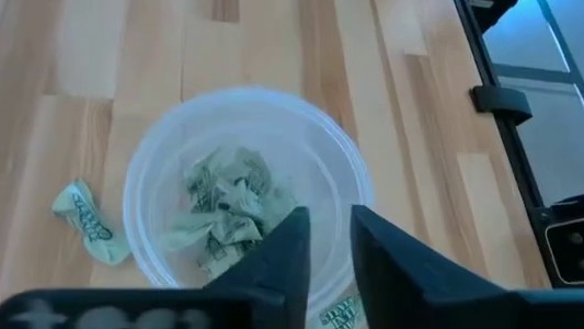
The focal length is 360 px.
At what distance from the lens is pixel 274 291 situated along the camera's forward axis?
0.059 meters

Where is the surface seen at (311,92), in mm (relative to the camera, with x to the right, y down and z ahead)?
(16, -58, 287)

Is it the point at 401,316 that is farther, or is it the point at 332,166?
the point at 332,166

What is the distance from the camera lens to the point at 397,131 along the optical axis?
291 millimetres

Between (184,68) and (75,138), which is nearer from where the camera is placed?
(75,138)

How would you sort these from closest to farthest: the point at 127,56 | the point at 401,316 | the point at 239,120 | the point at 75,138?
1. the point at 401,316
2. the point at 239,120
3. the point at 75,138
4. the point at 127,56

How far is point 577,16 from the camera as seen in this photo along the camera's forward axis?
1839mm

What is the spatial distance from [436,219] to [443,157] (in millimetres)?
56

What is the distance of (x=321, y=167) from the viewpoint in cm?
18.4

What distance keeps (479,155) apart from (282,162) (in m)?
0.199

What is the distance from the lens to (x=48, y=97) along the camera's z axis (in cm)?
23.7

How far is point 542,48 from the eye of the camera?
68.30 inches

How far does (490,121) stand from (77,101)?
33.7 cm

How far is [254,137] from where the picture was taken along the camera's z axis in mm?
190

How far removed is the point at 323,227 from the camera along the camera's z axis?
175 mm

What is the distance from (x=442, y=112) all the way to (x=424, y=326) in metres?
0.286

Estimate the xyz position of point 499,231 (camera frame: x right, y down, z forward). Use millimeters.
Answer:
(163, 53, 274)

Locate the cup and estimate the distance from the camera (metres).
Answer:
(316, 168), 0.185 metres
